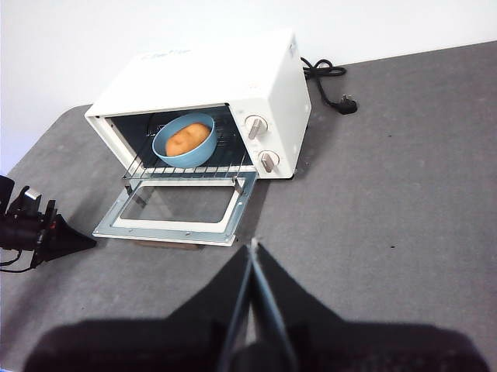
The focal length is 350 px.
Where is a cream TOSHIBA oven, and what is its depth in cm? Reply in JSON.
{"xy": [247, 83], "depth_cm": 54.2}
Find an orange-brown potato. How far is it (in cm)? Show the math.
Pixel: (187, 139)
Edge pixels: (165, 152), (206, 127)
Apparent size = sqrt((206 - 165)^2 + (152 - 127)^2) = 48 px
Actual size: about 9.1 cm
Distance = focal length * actual size / apparent size = 350 * 9.1 / 48 = 66.4 cm
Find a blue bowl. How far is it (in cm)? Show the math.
Pixel: (199, 155)
Edge pixels: (153, 140), (217, 140)
Apparent size = 217 - 153 = 64 px
Actual size: about 12.4 cm
Distance = focal length * actual size / apparent size = 350 * 12.4 / 64 = 67.8 cm
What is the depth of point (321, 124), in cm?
74.8
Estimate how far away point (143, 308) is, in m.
0.569
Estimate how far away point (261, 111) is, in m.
0.528
